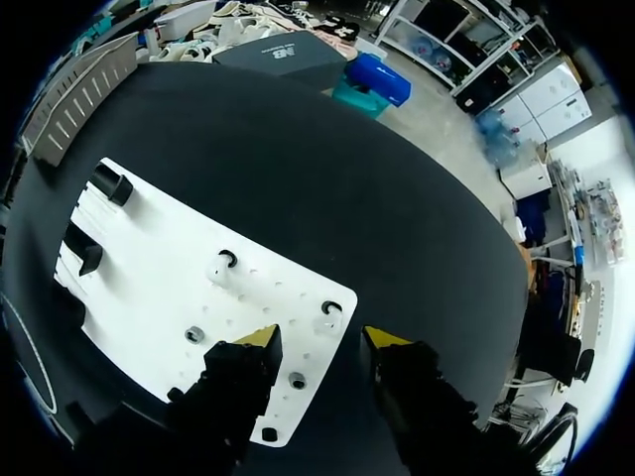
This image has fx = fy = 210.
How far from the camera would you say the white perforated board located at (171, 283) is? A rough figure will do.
0.12 m
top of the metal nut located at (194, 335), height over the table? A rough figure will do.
0.02 m
